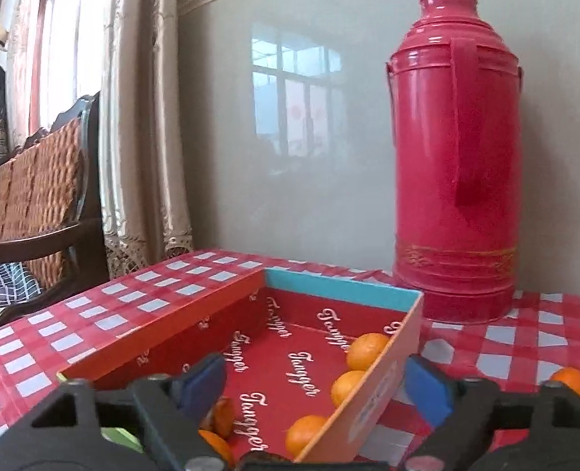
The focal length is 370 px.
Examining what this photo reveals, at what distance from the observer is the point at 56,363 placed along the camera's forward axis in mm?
301

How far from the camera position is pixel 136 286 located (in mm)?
511

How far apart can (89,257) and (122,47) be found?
45.9 centimetres

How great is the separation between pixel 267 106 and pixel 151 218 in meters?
0.315

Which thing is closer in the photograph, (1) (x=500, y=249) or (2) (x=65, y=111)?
(1) (x=500, y=249)

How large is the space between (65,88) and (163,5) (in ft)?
3.439

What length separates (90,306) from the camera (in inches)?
17.46

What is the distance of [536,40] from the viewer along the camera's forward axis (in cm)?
35.5

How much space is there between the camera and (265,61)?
0.608 meters

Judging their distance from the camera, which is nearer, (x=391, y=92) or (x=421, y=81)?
(x=421, y=81)

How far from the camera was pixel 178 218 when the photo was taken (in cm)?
71.5

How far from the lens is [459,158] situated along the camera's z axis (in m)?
0.294

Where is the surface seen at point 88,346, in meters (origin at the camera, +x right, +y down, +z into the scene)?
(-0.213, 0.110, 0.337)

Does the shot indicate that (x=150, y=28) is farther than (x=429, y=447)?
Yes

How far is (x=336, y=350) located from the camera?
31.4 centimetres

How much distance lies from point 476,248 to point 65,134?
0.994 metres

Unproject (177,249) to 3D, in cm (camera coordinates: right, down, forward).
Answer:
(-22.5, 2.4, 72.1)

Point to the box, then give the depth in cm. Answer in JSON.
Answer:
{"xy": [378, 378], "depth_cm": 20.0}
